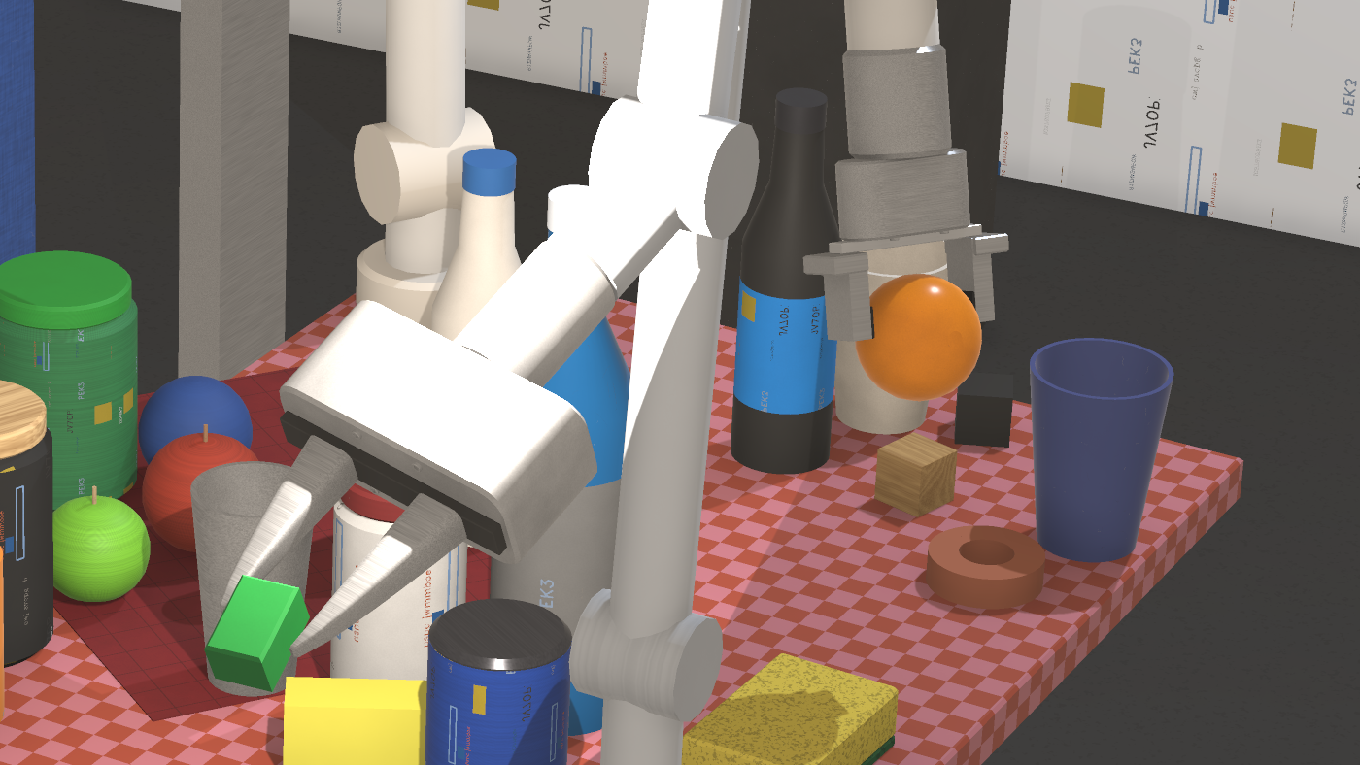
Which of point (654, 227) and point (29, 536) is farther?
point (29, 536)

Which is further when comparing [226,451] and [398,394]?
[226,451]

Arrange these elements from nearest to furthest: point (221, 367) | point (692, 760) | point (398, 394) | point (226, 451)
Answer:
point (398, 394)
point (692, 760)
point (226, 451)
point (221, 367)

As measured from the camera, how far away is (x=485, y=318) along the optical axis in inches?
88.84

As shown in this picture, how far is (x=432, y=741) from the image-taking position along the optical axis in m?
2.660

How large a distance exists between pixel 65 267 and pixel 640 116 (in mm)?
749

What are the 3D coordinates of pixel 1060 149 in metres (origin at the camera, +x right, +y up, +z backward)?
(0.387, 0.238, -5.237)

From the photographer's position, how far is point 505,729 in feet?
8.643

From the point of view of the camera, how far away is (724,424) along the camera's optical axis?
10.282 ft

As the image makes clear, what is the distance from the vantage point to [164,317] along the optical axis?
486.5 centimetres

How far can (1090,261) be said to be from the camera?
16.689ft

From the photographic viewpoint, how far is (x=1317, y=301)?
5026mm

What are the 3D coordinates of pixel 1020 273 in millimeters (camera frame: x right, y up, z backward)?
(334, 107, -5053)

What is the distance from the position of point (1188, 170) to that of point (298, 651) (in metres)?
3.099

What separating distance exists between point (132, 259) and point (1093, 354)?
2.123 metres

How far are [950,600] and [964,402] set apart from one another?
0.208 meters

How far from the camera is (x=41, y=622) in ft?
9.243
